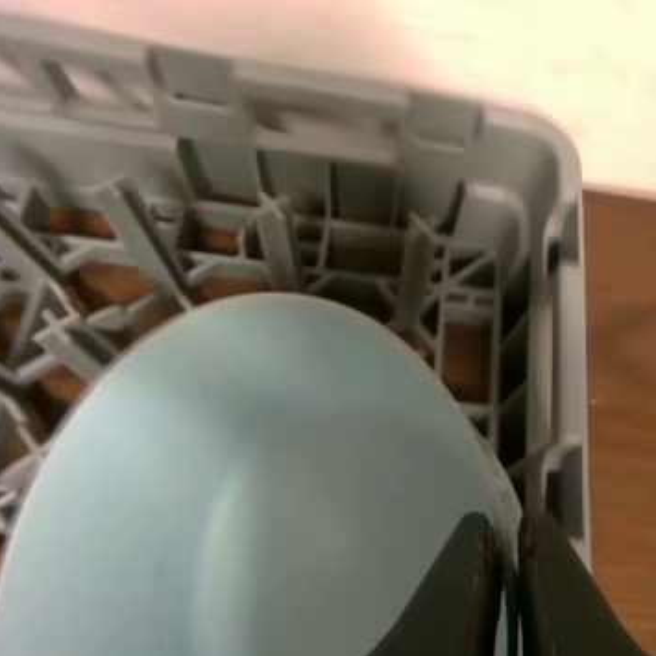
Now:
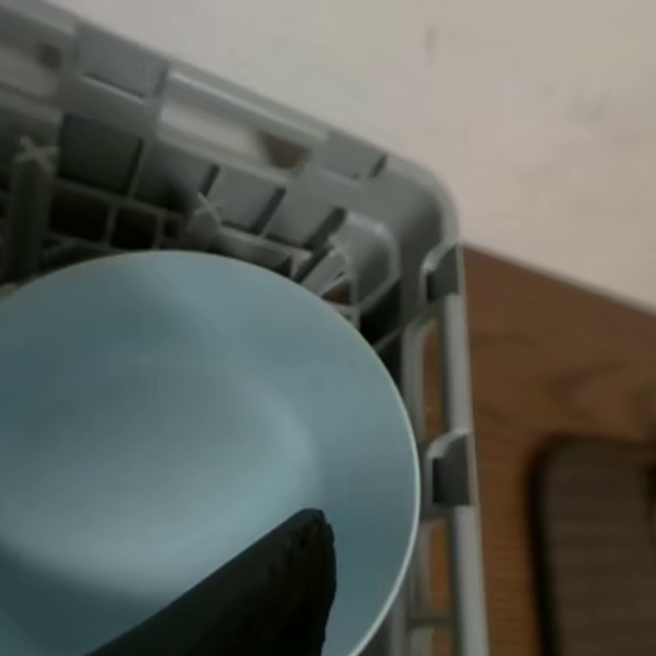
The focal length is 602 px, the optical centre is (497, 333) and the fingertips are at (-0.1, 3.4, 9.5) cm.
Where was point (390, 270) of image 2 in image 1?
[521, 243]
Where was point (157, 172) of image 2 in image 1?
[279, 177]
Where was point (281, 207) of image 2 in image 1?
[401, 191]
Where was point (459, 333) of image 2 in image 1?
[574, 313]
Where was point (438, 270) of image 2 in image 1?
[564, 236]
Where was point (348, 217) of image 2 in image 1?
[467, 188]
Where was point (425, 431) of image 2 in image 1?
[548, 440]
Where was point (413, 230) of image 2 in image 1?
[537, 190]
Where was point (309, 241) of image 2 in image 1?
[445, 222]
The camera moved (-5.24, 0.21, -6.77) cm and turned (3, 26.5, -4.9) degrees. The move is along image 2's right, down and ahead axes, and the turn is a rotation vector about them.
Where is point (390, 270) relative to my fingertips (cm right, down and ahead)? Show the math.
Match in image 1: (521, 243)
Lens distortion: small
Without the rotation = (521, 243) rotated by (-3, -26.5, 4.9) degrees = (235, 259)
Shift in x = 235 - 390 = -155 px
Pixels from centre = 235 - 497 = -262 px
Depth = (focal length * move right - pixels from centre * move ahead) / shift = (602 * (-5.24) - (-262) * (-6.77)) / (-155) = (-3154.48 - 1773.74) / (-155) = -4928.22 / (-155) = 31.8 cm
Right of the camera = (x - centre x) * depth / focal length = (390 - 497) * 31.8 / 602 = -5.7 cm
Down from the camera = (y - centre y) * depth / focal length = (270 - 333) * 31.8 / 602 = -3.3 cm
Offset = (right, down, depth) - fingertips = (-5.7, -3.3, 31.8) - (-0.1, 3.4, 9.5) = (-5.6, -6.7, 22.3) cm
Between the fingers? no
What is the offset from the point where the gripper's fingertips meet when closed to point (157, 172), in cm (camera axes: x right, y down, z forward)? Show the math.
Match in image 1: (279, 177)
Lens distortion: small
Without the rotation = (279, 177) rotated by (-3, -26.5, 4.9) degrees = (-106, 124)
Shift in x = -106 - 157 = -263 px
Pixels from centre = -106 - 497 = -603 px
Depth = (focal length * move right - pixels from centre * move ahead) / shift = (602 * (-5.24) - (-603) * (-6.77)) / (-263) = (-3154.48 - 4082.31) / (-263) = -7236.79 / (-263) = 27.5 cm
Right of the camera: about -15.7 cm
Down from the camera: about -7.4 cm
Offset = (right, down, depth) - fingertips = (-15.7, -7.4, 27.5) - (-0.1, 3.4, 9.5) = (-15.6, -10.8, 18.0) cm
Between the fingers? no
